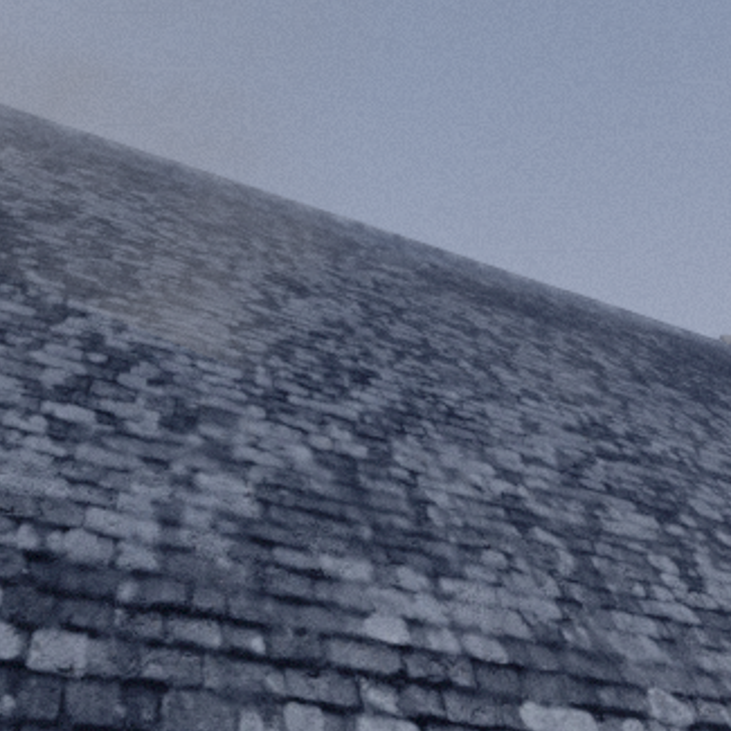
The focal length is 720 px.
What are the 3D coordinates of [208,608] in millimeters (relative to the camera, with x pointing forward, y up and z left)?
(3843, -1362, 886)

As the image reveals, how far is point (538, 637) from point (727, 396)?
23.9 ft

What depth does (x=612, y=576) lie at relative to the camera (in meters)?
5.92

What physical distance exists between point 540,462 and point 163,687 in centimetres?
452

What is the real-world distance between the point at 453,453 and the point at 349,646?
2.61 m

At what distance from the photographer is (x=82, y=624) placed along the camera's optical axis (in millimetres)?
3394

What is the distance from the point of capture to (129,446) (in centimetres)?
463

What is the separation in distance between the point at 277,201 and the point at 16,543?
7439mm

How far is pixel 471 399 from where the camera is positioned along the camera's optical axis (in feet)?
24.5

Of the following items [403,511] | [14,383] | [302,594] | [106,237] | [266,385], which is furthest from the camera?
[106,237]

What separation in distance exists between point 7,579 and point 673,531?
5825 mm

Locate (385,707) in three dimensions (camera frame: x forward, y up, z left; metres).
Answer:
(3.86, -1.87, -0.10)

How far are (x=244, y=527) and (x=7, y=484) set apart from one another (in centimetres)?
147

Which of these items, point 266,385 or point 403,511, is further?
point 266,385

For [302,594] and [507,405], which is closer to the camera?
[302,594]

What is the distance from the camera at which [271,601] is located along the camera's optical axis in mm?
4095

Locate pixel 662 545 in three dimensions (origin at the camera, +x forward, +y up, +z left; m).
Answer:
(6.68, -1.60, -2.53)

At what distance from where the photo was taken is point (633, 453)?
26.4 feet

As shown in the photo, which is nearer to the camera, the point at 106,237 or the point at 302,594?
the point at 302,594

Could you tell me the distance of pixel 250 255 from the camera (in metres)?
8.43

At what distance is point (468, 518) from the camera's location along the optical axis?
5707mm

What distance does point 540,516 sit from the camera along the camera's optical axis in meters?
6.20

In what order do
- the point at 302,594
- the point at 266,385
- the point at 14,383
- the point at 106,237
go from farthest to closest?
the point at 106,237, the point at 266,385, the point at 14,383, the point at 302,594
